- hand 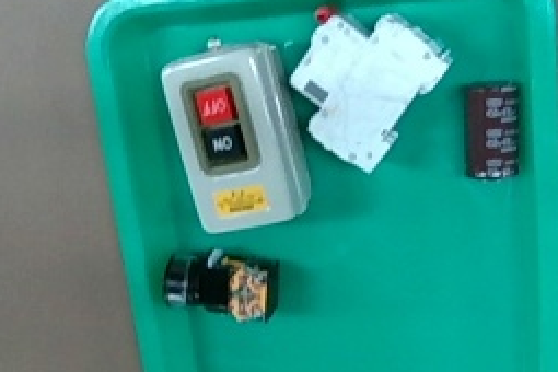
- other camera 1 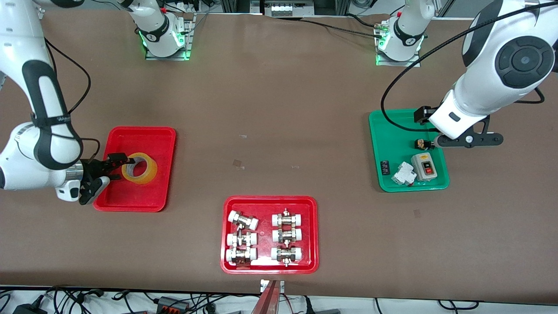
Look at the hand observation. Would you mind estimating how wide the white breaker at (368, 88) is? ~61 mm.
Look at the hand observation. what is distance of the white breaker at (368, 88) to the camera ~454 mm.
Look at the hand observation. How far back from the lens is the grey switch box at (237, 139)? ~460 mm.
